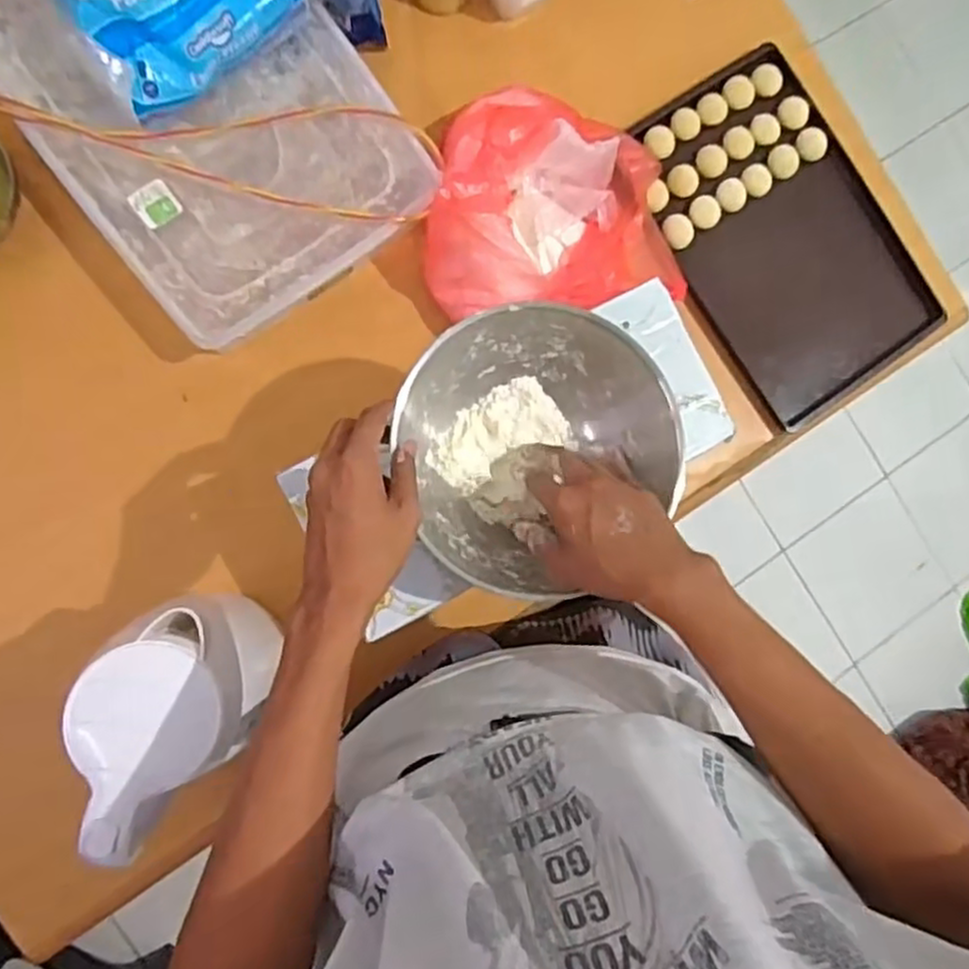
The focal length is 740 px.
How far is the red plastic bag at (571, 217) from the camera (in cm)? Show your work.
Opposite edges: (423, 275), (682, 275)
True size ≈ 25.2 cm
Apparent size = 682 - 423 = 259 px
Depth = focal length * true size / apparent size = 740 * 25.2 / 259 = 72.0 cm
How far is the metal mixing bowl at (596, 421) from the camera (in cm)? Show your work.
Opposite edges: (387, 442), (684, 442)
True size ≈ 23.5 cm
Apparent size = 684 - 387 = 297 px
Depth = focal length * true size / apparent size = 740 * 23.5 / 297 = 58.6 cm
